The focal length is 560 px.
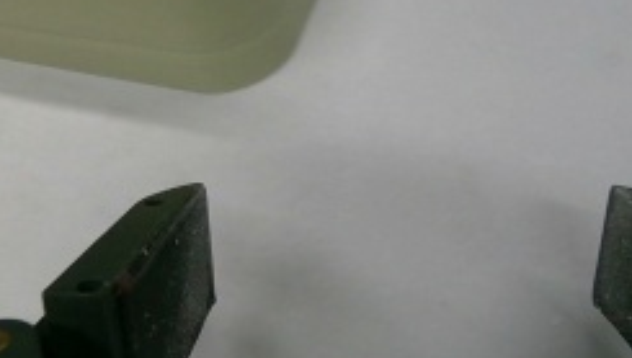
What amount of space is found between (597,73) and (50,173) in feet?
0.448

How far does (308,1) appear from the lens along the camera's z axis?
0.511 feet

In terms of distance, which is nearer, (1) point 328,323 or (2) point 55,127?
(1) point 328,323

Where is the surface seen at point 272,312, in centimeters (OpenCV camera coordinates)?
(-0.9, 2.7, 11.4)

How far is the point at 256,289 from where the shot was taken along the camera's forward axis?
0.117 meters

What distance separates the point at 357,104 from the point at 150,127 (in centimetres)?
5.2

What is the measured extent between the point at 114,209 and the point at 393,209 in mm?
63

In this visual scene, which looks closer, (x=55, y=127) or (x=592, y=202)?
(x=592, y=202)

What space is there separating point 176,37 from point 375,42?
0.168 ft

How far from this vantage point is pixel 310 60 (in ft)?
0.490

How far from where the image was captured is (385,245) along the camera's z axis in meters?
0.119

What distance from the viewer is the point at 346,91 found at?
0.143 metres

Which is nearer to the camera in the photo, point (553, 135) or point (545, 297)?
point (545, 297)

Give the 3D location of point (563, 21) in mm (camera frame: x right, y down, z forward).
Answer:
(67, -42, 147)

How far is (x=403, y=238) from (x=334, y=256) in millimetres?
15

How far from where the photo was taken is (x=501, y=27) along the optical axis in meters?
0.149

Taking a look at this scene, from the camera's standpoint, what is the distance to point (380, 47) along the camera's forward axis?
14.9 cm

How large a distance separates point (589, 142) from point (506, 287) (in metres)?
0.043

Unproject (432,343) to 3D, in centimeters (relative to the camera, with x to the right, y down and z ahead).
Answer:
(2.3, 3.2, 10.7)

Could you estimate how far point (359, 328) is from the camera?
110 mm

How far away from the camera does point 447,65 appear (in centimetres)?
14.4
